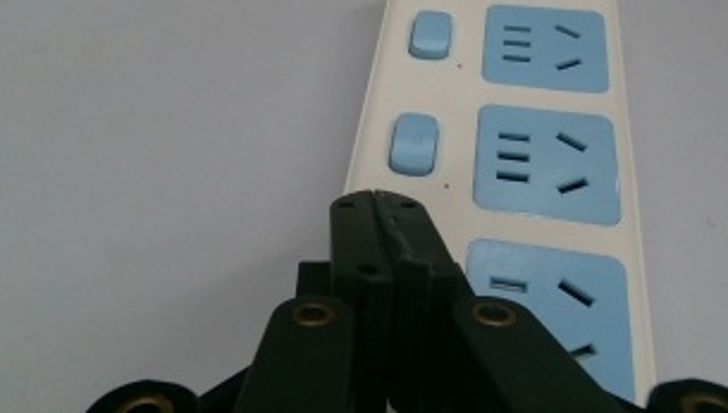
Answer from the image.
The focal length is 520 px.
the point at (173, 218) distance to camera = 16 centimeters
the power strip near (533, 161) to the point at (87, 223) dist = 13 centimeters
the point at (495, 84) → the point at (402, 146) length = 4 centimeters
